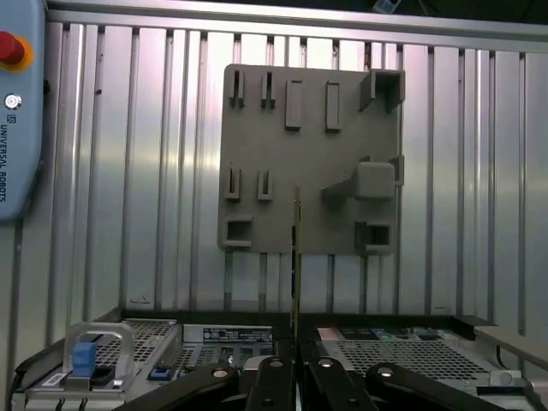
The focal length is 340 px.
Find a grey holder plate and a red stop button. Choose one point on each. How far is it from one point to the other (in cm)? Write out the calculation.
Grey holder plate: pixel (317, 130), depth ≈ 39.4 cm
Red stop button: pixel (12, 50), depth ≈ 32.9 cm
Difference in the image plane ≈ 31.4 cm
Depth difference = 39.4 - 32.9 = 6.5 cm
Distance = √(difference in the image plane² + depth difference²) = √(31.4² + 6.5²) = 32.1 cm
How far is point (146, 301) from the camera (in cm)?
38.3
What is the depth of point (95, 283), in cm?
38.2
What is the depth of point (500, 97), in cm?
41.7
